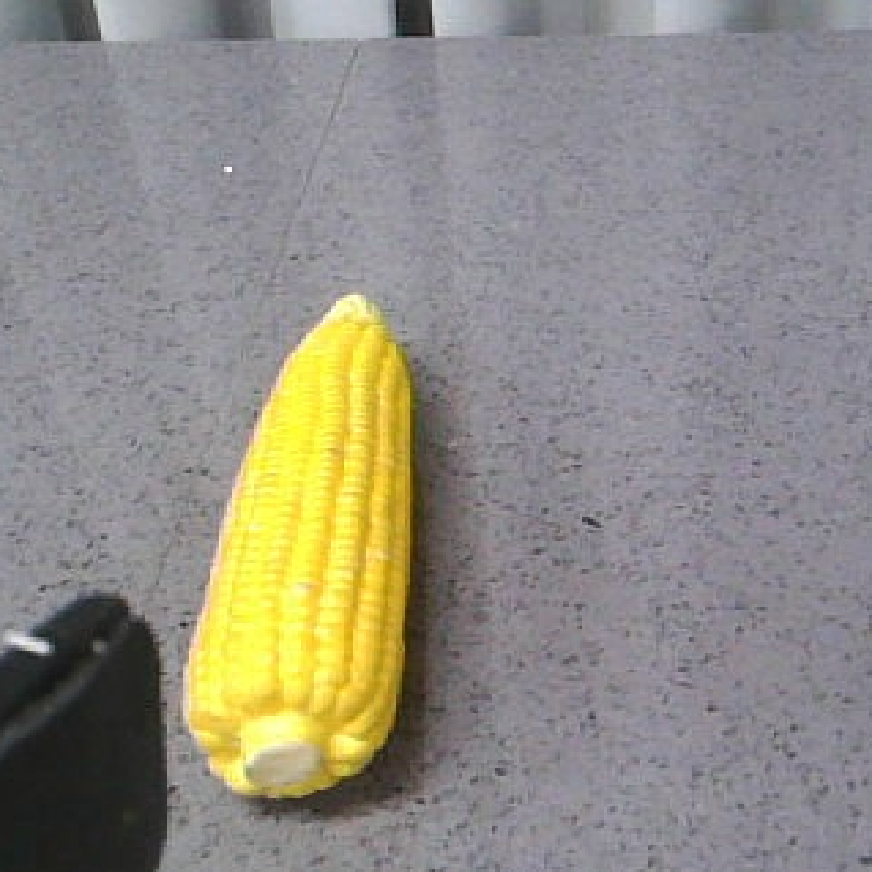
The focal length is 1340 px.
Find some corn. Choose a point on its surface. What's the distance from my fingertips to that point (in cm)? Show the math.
Where the fingertips would meet: at (608, 682), depth ~ 11.7 cm
Corn: at (299, 643), depth ~ 30.1 cm
Ahead = object depth - fingertip depth = 30.1 - 11.7 = 18.4 cm
Right of the fingertips ~ -6.4 cm
Down from the fingertips ~ 4.2 cm
Total distance = sqrt(ahead**2 + right**2 + down**2) = sqrt(18.4**2 + (-6.4)**2 + 4.2**2) = 19.9 cm
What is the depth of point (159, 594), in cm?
37.9
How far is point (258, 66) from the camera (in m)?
0.67
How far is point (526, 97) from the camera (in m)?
0.64
